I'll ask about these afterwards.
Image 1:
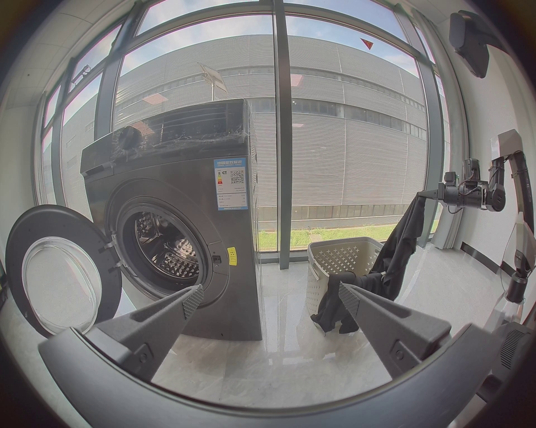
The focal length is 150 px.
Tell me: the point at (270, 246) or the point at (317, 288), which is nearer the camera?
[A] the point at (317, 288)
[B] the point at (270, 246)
[A] the point at (317, 288)
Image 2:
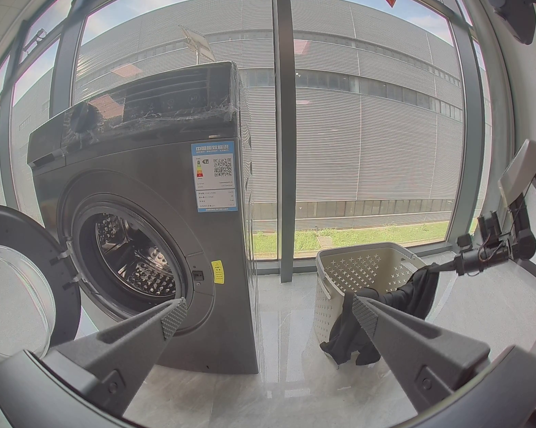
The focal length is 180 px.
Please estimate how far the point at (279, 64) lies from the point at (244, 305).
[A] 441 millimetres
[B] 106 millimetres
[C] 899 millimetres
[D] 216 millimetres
[C] 899 millimetres
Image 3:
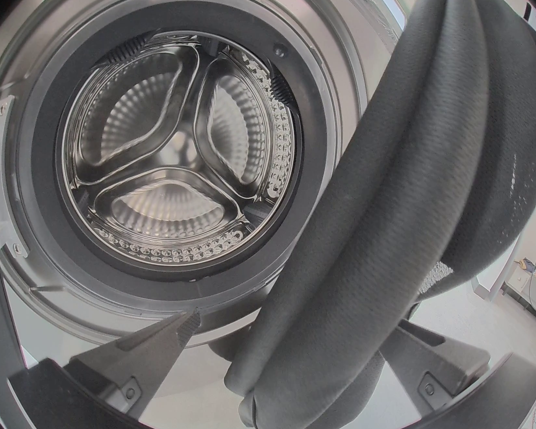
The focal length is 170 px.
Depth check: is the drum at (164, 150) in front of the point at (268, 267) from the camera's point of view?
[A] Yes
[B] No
[B] No
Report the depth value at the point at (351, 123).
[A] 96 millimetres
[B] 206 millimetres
[B] 206 millimetres
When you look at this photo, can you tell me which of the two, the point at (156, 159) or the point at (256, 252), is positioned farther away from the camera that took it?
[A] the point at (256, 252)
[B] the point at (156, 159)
[B] the point at (156, 159)
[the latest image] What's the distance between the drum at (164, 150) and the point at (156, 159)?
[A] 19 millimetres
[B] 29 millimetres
[B] 29 millimetres
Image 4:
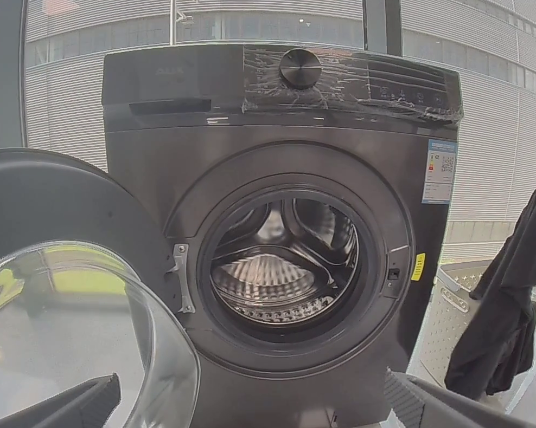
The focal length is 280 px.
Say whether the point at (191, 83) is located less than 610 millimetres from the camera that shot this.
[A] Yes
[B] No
[A] Yes
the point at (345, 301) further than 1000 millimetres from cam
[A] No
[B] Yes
[A] No
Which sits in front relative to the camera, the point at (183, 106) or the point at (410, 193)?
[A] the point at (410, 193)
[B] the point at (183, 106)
[B] the point at (183, 106)
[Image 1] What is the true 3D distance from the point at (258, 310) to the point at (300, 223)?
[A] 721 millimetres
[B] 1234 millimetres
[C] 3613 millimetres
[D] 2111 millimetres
[A] 721 millimetres
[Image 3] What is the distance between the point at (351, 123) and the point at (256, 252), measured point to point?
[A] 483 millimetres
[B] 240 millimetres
[B] 240 millimetres
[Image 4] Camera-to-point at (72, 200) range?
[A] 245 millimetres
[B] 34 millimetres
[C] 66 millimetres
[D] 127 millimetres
[A] 245 millimetres
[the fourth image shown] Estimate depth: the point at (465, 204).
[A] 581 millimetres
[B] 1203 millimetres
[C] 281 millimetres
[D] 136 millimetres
[B] 1203 millimetres
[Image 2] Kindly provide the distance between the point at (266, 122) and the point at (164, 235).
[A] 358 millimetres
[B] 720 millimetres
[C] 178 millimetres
[B] 720 millimetres
